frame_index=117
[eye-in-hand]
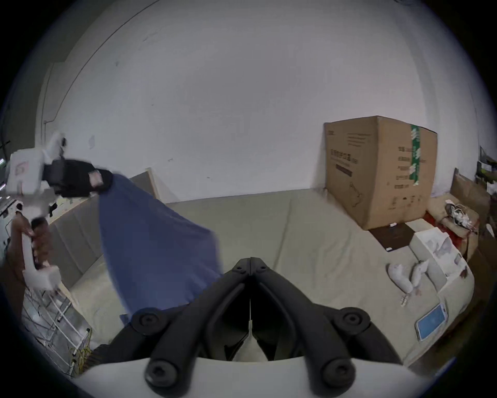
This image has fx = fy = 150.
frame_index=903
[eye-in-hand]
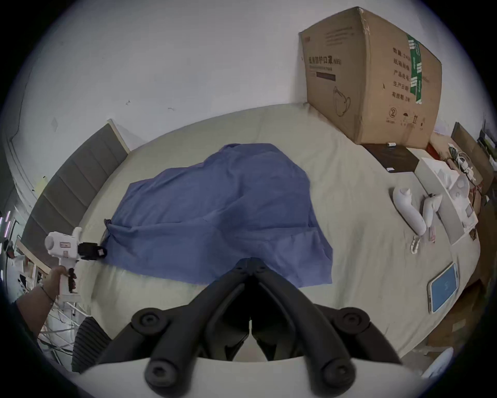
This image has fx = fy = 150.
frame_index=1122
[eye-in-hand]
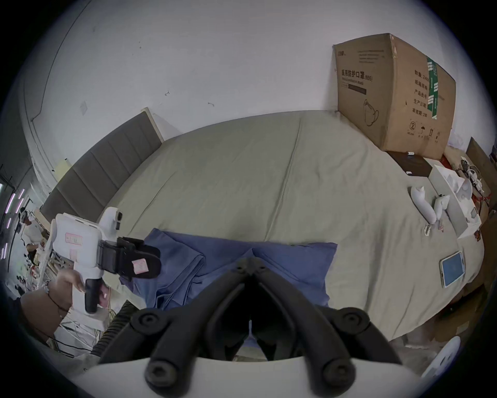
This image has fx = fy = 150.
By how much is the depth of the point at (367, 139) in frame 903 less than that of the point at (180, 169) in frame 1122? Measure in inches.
9.2 inches.
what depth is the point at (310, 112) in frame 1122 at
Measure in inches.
32.3 inches.
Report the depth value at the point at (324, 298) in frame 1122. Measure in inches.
7.2 inches.
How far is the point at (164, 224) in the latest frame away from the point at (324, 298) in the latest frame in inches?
17.6 inches.
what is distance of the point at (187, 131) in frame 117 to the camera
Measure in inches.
40.2 inches.
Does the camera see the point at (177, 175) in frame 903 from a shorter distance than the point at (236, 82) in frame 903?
Yes.
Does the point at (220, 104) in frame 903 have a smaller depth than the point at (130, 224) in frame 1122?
No.
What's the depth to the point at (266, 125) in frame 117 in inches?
37.7 inches.
